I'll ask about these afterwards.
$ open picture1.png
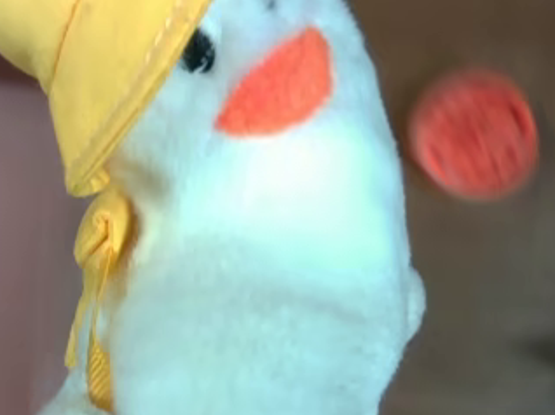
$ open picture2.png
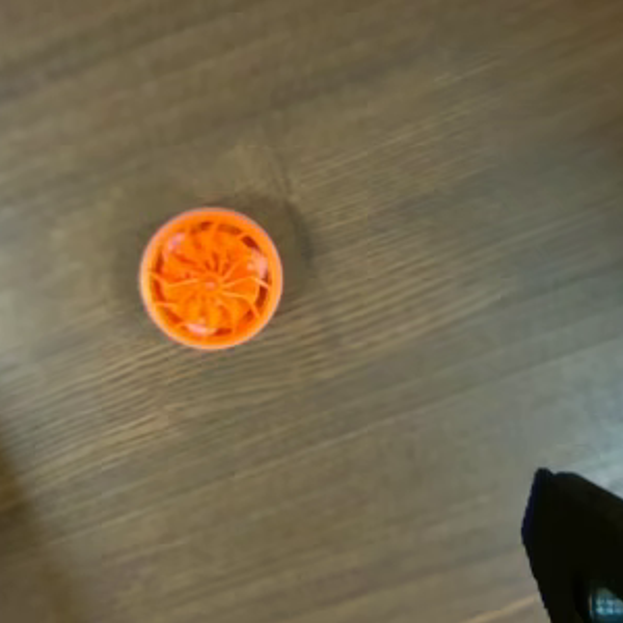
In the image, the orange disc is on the left.
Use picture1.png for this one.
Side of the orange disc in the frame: right.
